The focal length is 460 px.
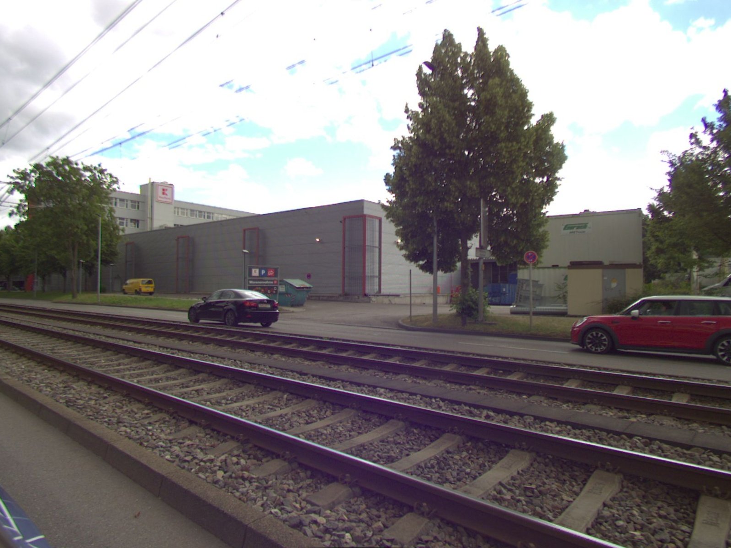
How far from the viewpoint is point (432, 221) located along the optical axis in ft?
62.4

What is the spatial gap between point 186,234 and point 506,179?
5328 centimetres

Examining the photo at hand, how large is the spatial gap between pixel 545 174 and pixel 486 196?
9.95 feet

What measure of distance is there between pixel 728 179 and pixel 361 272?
30.0m

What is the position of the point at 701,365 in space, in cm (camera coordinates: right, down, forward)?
(669, 176, 916)

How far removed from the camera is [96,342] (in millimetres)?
10540

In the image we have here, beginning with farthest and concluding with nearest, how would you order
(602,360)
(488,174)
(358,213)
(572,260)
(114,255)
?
1. (114,255)
2. (358,213)
3. (572,260)
4. (488,174)
5. (602,360)

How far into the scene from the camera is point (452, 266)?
20.3 m

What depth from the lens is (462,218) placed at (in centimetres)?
1755

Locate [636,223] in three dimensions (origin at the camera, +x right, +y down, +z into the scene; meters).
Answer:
(13.60, -2.44, 23.04)

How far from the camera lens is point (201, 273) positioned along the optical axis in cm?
5878

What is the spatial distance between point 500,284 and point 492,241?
3370 cm

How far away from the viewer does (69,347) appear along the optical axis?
1045 cm

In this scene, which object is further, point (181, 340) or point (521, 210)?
point (521, 210)

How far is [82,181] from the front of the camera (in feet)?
151

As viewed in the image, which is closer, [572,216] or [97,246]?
[572,216]

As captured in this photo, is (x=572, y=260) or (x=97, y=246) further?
(x=97, y=246)

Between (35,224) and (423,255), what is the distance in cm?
4496

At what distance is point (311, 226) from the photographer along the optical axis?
47.2 meters

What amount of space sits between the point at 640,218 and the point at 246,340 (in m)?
20.6

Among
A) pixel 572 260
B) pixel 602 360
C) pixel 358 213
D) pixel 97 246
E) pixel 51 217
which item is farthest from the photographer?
pixel 97 246

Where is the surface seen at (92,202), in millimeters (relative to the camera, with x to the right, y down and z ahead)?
(-27691, -7007, 45809)

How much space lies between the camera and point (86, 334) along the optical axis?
12810mm
